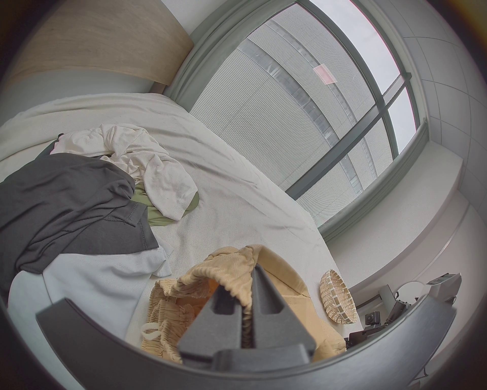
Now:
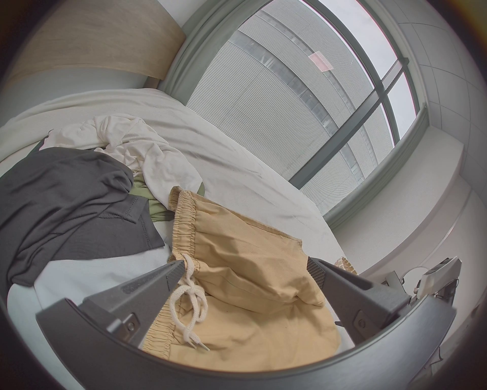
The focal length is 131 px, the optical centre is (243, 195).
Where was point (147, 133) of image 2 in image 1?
[149, 144]
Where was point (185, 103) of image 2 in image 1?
[189, 110]
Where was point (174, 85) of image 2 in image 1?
[179, 91]
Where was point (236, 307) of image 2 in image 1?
hidden
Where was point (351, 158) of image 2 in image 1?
[350, 170]
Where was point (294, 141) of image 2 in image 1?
[293, 153]
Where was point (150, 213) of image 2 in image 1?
[148, 218]
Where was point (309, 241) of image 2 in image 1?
[298, 253]
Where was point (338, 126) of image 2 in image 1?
[339, 138]
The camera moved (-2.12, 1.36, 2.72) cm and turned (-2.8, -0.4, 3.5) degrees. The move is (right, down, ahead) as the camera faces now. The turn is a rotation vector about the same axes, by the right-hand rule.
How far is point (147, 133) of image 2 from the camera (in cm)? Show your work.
In image 1: (149, 144)
Lens distortion: too large to triangulate
Depth by eye ~ 22.9 cm
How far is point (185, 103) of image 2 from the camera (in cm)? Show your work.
In image 1: (189, 110)
Lens distortion: too large to triangulate
Depth by eye ~ 85.9 cm
